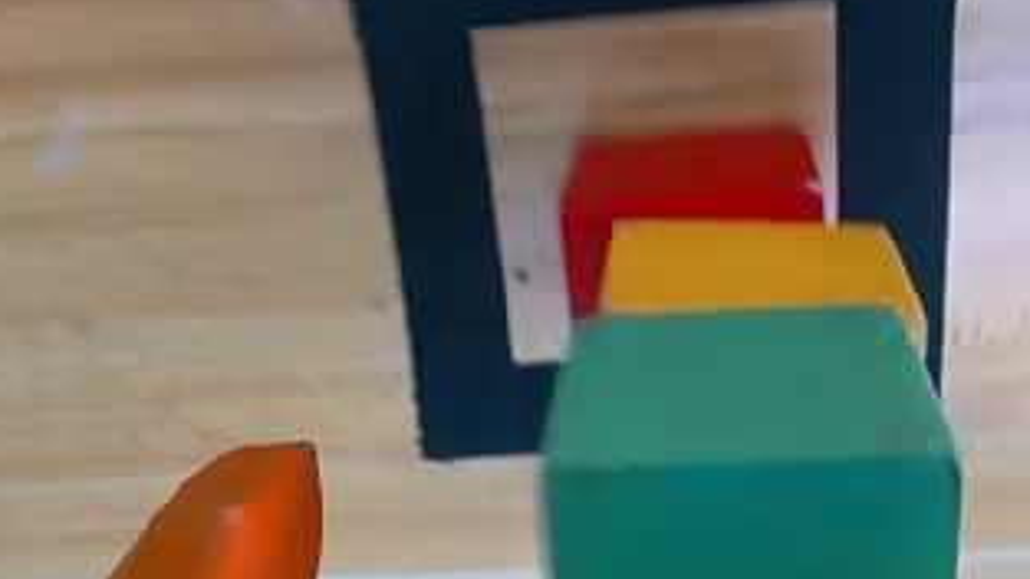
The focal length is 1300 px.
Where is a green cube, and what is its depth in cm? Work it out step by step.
Position in the image: (755, 478)
Edges: (548, 549), (956, 543)
Apparent span = √((956 - 548)² + (549 - 543)²) = 408 px
Actual span ≈ 3.6 cm
Distance = focal length × actual span / apparent span = 1300 × 3.6 / 408 = 11.5 cm
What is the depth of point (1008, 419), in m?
0.250
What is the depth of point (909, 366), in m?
0.126
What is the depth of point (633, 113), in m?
0.228
